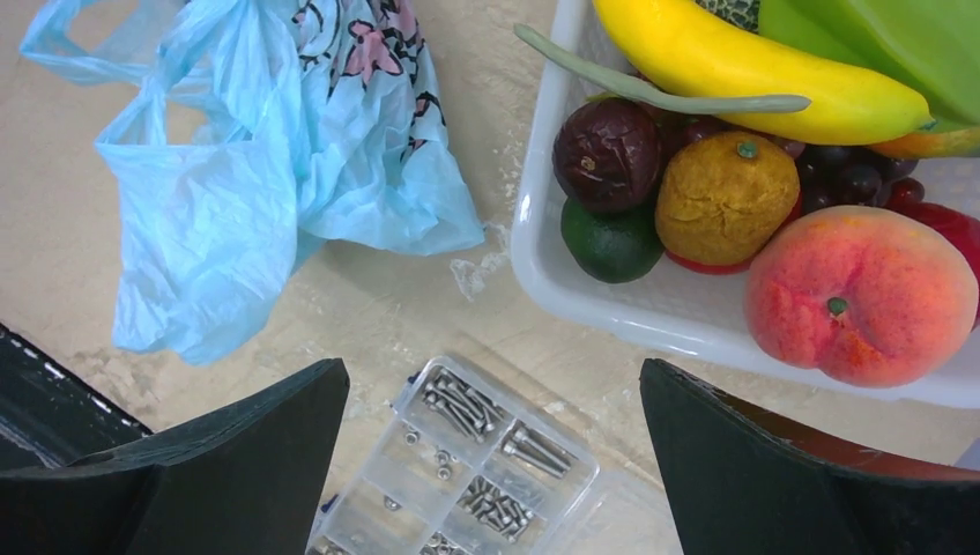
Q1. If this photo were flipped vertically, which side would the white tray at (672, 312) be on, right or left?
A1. right

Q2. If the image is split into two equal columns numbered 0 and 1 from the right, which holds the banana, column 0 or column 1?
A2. column 0

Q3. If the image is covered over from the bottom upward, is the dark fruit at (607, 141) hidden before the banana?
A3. yes

